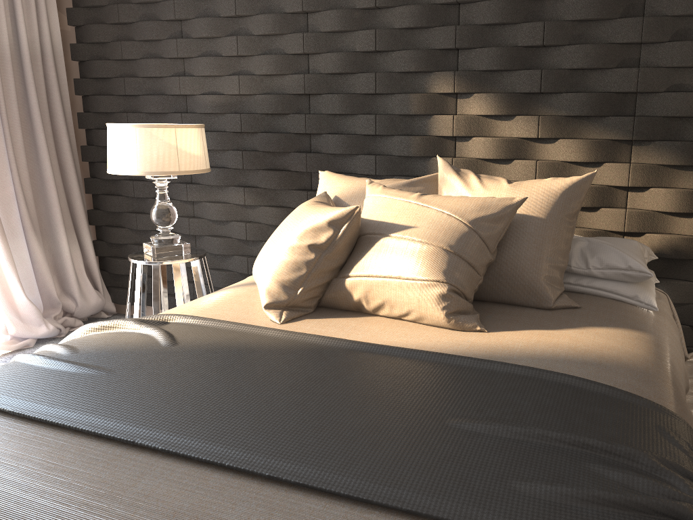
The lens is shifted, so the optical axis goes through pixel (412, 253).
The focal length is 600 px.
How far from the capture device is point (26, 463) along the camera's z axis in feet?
3.94

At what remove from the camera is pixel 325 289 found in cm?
206

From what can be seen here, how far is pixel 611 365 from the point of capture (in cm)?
165

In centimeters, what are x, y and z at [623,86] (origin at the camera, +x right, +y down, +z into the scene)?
(90, -71, 252)

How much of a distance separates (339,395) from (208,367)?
383mm

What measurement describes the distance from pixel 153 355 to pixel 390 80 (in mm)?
1799

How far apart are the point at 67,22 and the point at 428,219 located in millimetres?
3012

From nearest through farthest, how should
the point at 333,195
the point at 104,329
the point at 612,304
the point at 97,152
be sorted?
the point at 104,329 → the point at 612,304 → the point at 333,195 → the point at 97,152

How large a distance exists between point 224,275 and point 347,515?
104 inches

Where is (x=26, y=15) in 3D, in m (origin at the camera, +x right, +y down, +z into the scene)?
(-2.20, -1.36, 3.39)

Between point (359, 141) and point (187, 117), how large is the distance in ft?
3.50

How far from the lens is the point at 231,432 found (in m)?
1.23

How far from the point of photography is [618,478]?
43.8 inches

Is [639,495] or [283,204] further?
[283,204]

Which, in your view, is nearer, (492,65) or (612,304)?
(612,304)

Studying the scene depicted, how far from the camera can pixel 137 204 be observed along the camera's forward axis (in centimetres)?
365

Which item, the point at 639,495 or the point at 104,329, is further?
the point at 104,329

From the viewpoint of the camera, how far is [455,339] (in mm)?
1789

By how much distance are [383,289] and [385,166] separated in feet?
3.92

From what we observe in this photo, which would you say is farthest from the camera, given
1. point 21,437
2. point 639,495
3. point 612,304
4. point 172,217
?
point 172,217

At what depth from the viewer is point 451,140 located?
287 centimetres

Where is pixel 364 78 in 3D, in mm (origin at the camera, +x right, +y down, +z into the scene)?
(-233, -865, 2930)

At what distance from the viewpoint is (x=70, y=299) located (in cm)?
360
